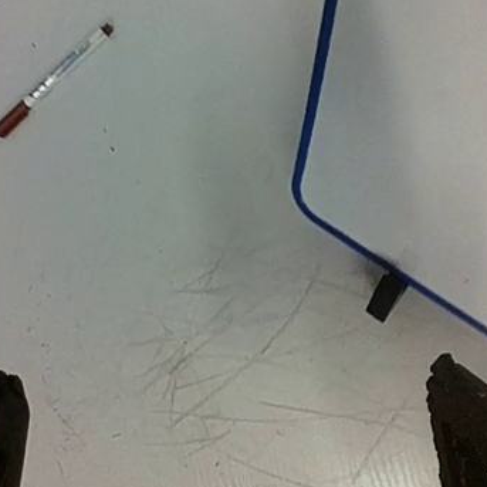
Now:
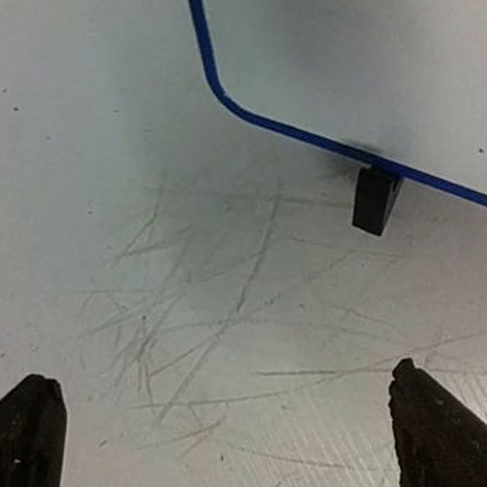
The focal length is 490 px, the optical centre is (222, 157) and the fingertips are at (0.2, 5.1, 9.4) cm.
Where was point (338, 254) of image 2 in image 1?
[348, 329]
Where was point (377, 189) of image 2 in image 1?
[391, 290]
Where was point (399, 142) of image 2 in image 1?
[413, 262]
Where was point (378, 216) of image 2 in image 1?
[387, 308]
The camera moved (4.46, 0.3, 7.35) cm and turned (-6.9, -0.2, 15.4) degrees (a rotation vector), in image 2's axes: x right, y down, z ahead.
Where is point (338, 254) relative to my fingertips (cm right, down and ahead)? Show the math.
Same point in image 1: (348, 329)
Lens distortion: too large to triangulate
Depth by eye: about 20.7 cm
Right of the camera: about 5.1 cm
Down from the camera: about 4.2 cm
From the fingertips = (right, down, depth) - fingertips = (5.1, 4.2, 20.7) - (0.2, 5.1, 9.4) = (4.9, -0.9, 11.3) cm
Is that point where the fingertips would close? no
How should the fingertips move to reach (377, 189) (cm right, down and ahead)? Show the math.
Same point in image 1: (391, 290)
Lens distortion: too large to triangulate
Depth by eye: about 17.8 cm
Right of the camera: about 5.8 cm
Down from the camera: about 1.2 cm
From the fingertips = (right, down, depth) - fingertips = (5.8, 1.2, 17.8) - (0.2, 5.1, 9.4) = (5.6, -3.9, 8.4) cm
Is that point where the fingertips would close? no
